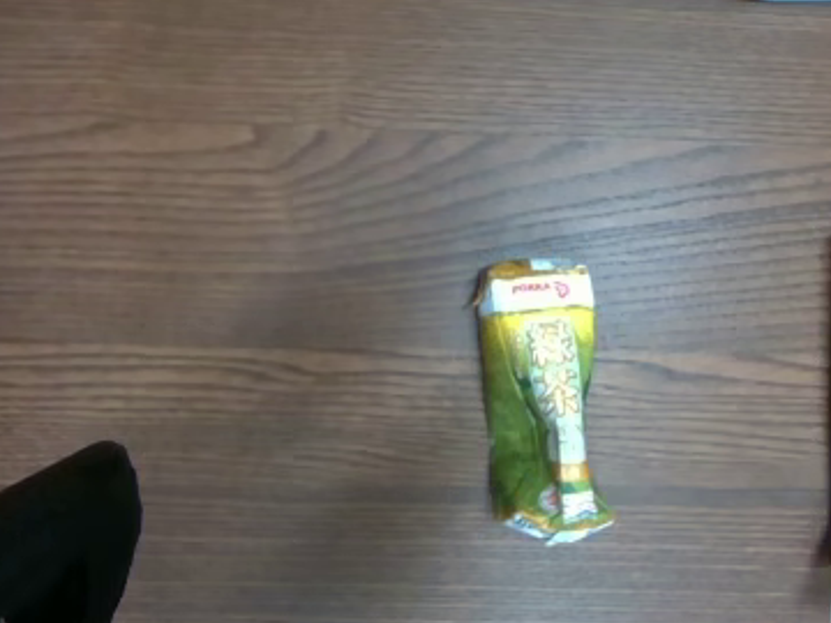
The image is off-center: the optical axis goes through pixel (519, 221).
in camera coordinates (x right, y down, z forward), what is the position of the green packet? use inches.
=> [0.4, 1.7, 14.6]
